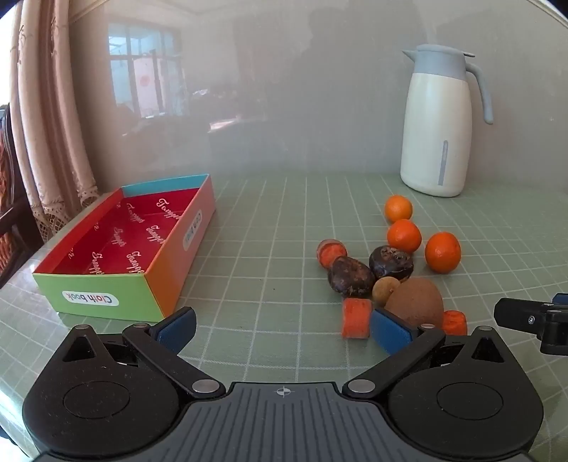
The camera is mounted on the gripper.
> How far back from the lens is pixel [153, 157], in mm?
555 millimetres, roughly.
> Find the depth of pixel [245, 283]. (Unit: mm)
264 millimetres.
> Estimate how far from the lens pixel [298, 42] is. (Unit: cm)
It's about 40.0 centimetres away.
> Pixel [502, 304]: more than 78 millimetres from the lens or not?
yes
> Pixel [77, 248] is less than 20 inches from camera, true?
yes
